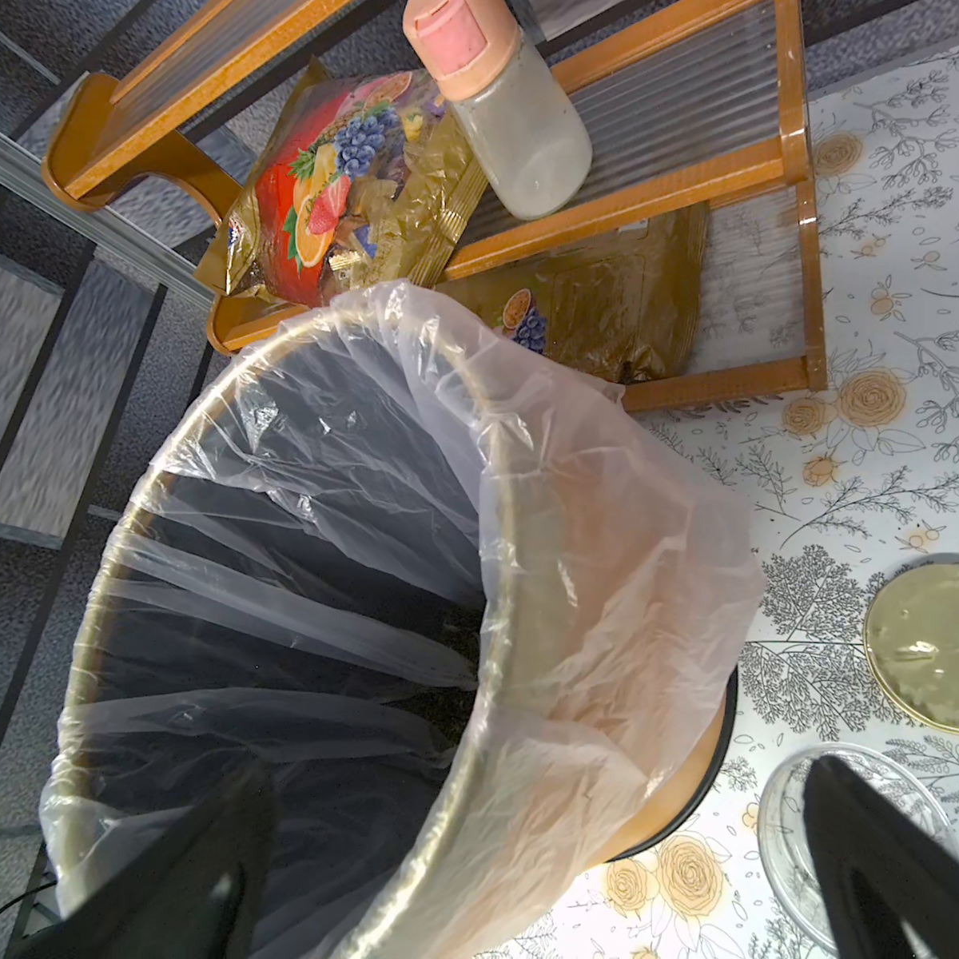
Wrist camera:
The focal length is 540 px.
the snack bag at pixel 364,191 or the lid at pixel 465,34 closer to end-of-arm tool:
lid
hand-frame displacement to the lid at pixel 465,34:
left: 3.6 cm / up: 15.3 cm / forward: 25.6 cm
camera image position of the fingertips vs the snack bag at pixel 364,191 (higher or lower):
lower
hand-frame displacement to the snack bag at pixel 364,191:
left: 11.8 cm / up: 9.1 cm / forward: 34.0 cm
